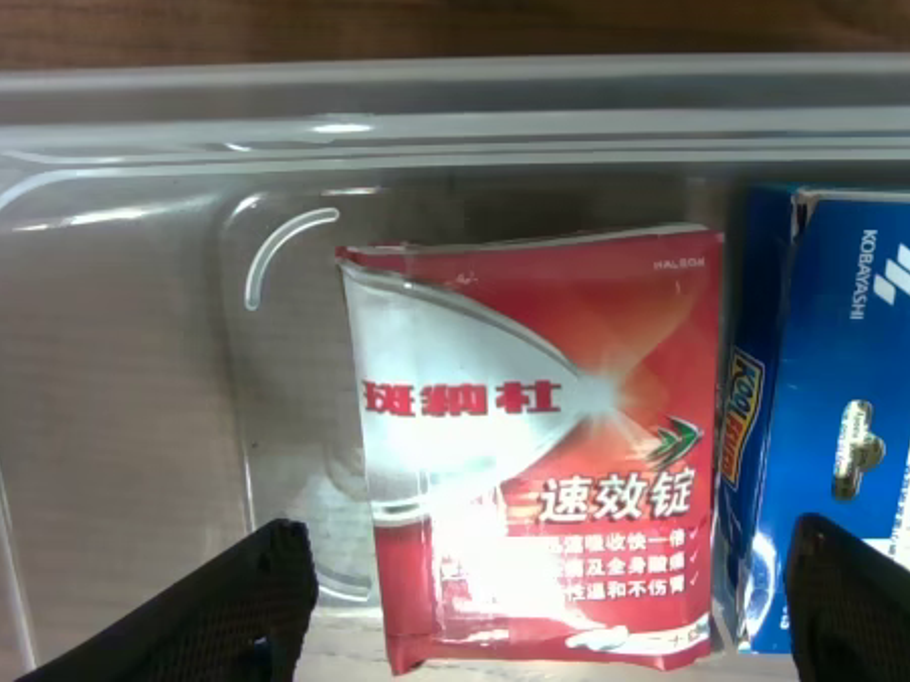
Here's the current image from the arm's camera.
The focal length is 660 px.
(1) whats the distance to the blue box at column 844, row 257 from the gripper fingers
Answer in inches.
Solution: 3.2
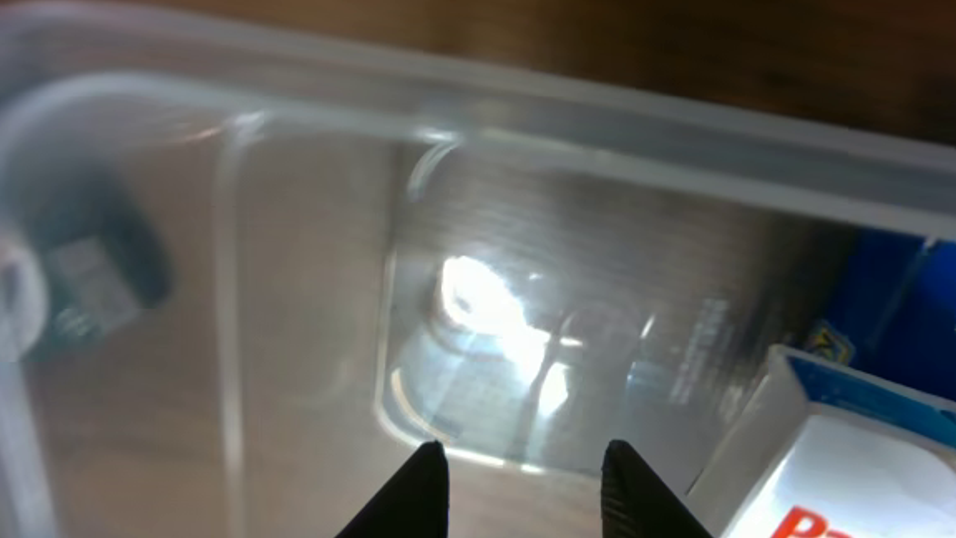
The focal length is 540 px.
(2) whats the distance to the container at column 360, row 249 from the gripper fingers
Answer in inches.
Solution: 3.4
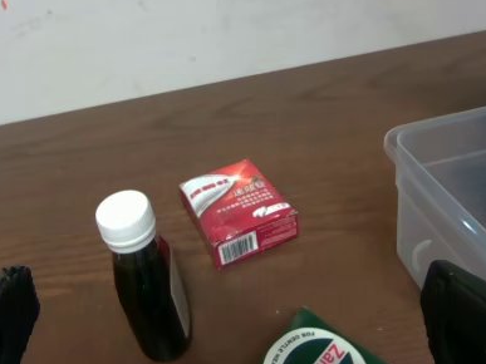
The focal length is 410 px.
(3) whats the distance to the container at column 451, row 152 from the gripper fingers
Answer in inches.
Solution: 8.7
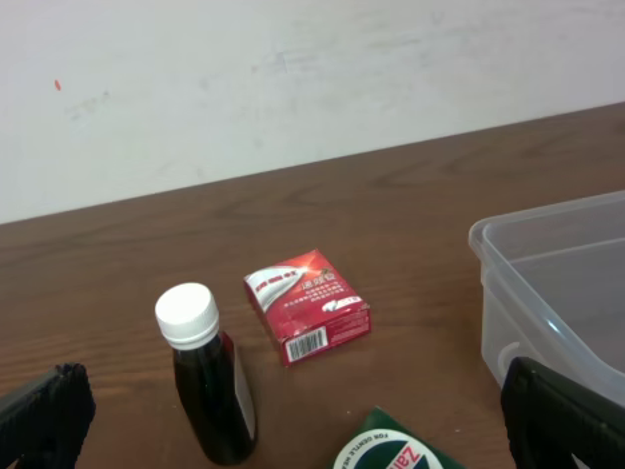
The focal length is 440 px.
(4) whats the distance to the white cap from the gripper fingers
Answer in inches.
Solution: 5.3
